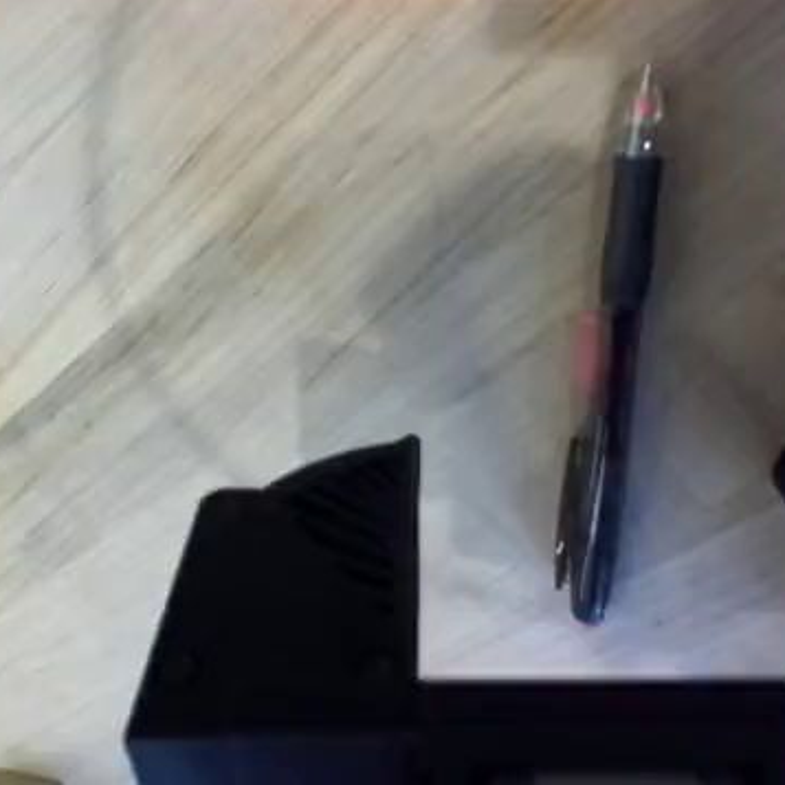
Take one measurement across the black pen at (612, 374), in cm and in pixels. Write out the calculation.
Real span ~ 13.9 cm
Opposite edges: (574, 614), (658, 86)
Apparent span = sqrt((658 - 574)**2 + (614 - 86)**2) = 535 px
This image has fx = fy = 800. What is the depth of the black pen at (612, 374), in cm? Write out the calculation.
Depth = focal length * real span / apparent span = 800 * 13.9 / 535 = 20.8 cm
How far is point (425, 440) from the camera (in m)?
0.222
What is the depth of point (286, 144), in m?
0.197
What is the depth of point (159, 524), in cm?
24.9
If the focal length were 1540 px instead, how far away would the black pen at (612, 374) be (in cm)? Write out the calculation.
Depth = focal length * real span / apparent span = 1540 * 13.9 / 535 = 40.0 cm
